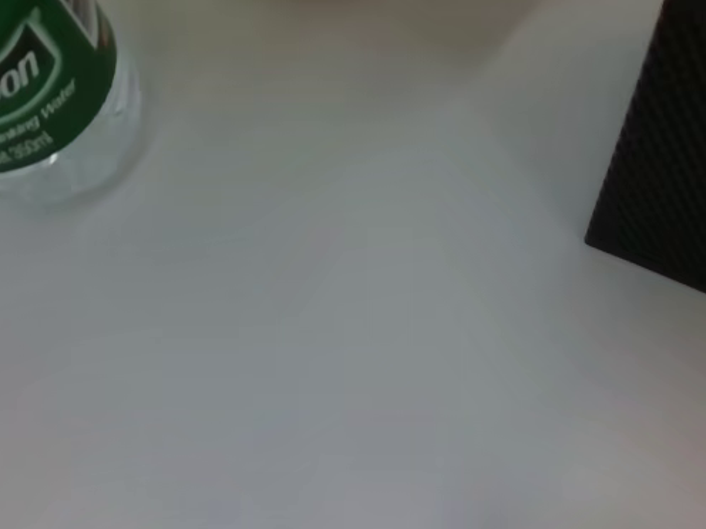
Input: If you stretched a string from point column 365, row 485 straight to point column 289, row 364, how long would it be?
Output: 0.04 m or so.
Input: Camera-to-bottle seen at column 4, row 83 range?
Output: That's 0.19 m.
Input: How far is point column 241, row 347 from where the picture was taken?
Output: Looks like 0.22 m.
